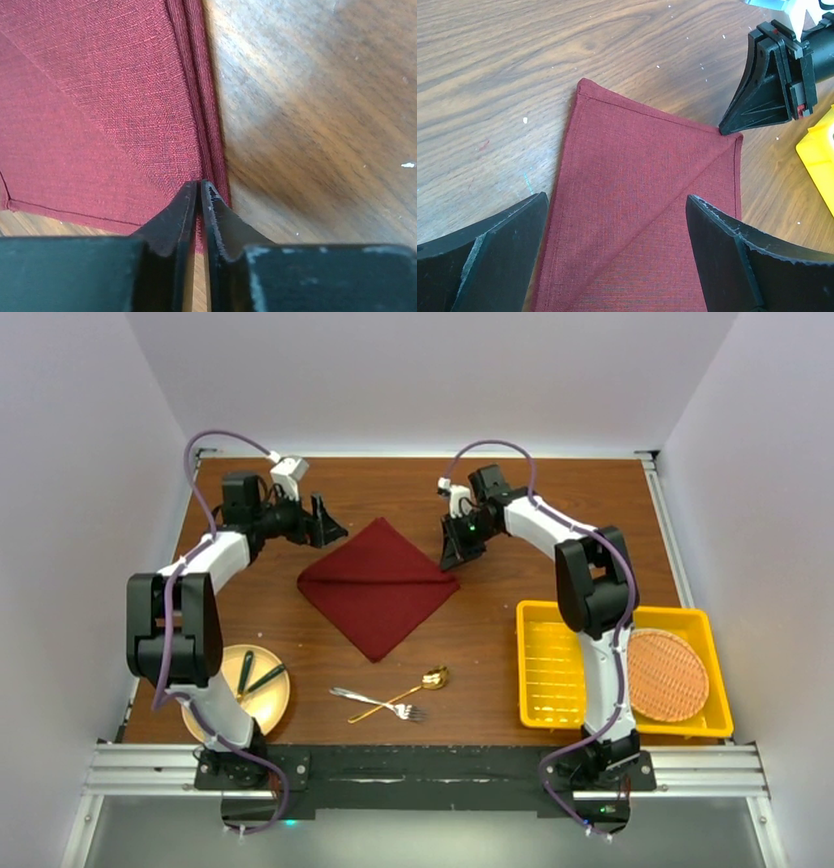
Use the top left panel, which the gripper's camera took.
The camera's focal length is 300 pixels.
Query: Range to the spot at (322, 191)? A rough figure will do.
Result: About 141 millimetres
Query: The napkin at pixel (88, 94) — depth? A rough figure will do.
Result: About 181 millimetres
Query: How much further from the camera does the spot at (32, 111) appear to be than the spot at (272, 160)? A rough figure will do.
Result: About 78 millimetres
